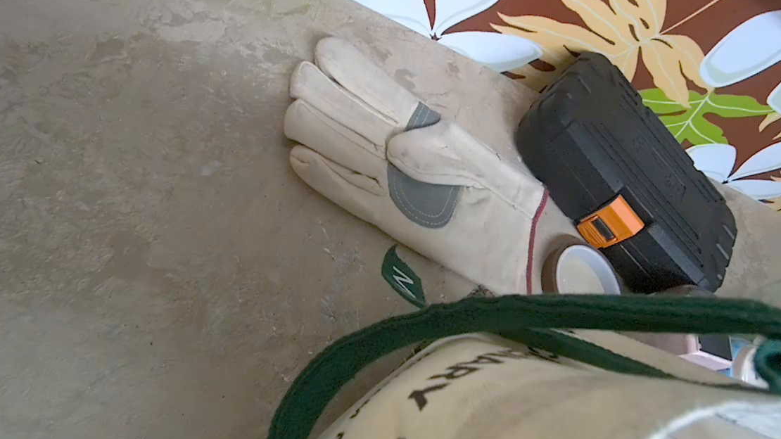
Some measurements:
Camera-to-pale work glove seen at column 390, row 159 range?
about 38.2 centimetres
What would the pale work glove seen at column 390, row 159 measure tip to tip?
about 24.5 centimetres
